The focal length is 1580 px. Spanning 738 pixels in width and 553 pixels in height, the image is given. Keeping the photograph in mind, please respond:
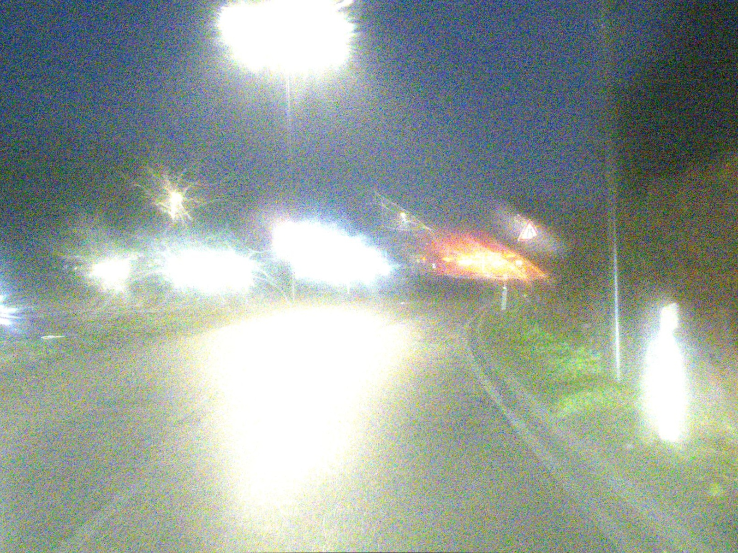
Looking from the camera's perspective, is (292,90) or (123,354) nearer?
(123,354)

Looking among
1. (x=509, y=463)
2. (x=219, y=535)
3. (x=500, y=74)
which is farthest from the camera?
(x=500, y=74)

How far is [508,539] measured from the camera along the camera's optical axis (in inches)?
347

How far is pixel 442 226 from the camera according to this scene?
53.2m

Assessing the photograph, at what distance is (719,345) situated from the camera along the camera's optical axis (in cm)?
1187

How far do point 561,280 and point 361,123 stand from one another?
8.50 meters

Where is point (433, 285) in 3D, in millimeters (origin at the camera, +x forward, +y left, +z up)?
(53419, -2168, -312)

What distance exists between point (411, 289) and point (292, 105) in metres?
7.34

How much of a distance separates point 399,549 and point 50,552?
184 cm

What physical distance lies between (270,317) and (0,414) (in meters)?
37.8

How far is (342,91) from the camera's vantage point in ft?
175

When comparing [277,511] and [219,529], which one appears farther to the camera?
[277,511]

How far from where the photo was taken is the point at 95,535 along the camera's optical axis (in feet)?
29.1

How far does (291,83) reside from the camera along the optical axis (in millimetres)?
53107

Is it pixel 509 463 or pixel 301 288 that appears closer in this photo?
pixel 509 463

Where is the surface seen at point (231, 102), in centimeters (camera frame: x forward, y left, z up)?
(5288, 460, 580)

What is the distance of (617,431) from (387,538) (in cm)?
414

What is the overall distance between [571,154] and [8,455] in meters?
41.7

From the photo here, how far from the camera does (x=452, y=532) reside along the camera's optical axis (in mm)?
9142

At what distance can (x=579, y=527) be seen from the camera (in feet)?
30.2

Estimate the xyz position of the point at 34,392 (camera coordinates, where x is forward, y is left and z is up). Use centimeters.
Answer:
(1813, 384, -132)

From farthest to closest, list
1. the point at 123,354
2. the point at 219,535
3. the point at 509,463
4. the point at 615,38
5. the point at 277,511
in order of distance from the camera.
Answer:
the point at 123,354 > the point at 615,38 > the point at 509,463 > the point at 277,511 > the point at 219,535

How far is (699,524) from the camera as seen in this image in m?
8.73
